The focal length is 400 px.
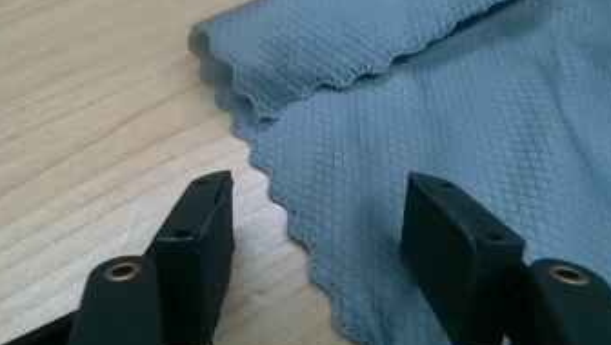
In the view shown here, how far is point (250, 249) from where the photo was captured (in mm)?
107

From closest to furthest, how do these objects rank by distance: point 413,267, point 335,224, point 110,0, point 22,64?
point 413,267, point 335,224, point 22,64, point 110,0

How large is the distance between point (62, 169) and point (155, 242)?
2.81 inches

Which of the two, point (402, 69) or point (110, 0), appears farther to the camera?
point (110, 0)

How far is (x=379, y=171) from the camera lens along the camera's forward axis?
108 mm

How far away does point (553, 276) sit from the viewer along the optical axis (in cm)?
6.3

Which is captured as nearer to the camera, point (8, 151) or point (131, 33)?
point (8, 151)

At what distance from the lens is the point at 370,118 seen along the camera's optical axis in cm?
12.3

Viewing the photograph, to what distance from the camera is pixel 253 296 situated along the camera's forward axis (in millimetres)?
101

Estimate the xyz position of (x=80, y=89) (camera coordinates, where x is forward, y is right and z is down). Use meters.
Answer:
(0.134, -0.079, -0.029)

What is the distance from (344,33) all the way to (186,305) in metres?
0.108

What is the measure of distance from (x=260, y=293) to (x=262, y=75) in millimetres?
70

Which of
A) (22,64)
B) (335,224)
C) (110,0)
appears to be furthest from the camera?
(110,0)

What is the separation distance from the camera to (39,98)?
0.131 m

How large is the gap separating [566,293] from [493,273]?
1.0 centimetres

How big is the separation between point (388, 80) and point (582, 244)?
72 mm

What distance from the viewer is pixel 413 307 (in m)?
0.097

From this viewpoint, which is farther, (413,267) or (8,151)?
(8,151)

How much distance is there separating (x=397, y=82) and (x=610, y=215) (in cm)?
7.4

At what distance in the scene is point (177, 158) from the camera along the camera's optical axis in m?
0.121

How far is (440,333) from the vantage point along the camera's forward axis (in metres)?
0.088

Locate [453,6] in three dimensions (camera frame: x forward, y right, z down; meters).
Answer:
(0.156, 0.056, -0.064)

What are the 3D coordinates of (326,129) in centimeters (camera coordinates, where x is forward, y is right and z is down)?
(12.4, 0.6, -1.3)
